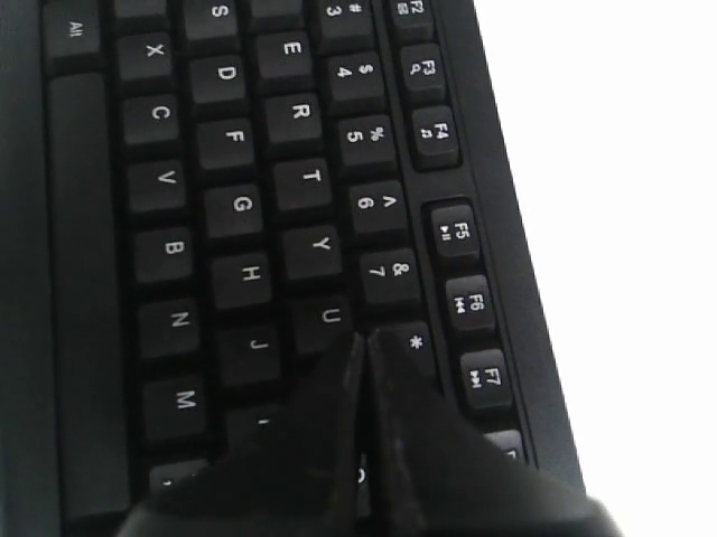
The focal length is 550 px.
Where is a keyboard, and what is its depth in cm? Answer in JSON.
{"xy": [272, 168], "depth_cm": 14.9}
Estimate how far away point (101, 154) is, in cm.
14.9
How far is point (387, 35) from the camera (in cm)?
16.1
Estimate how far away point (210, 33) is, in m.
0.157
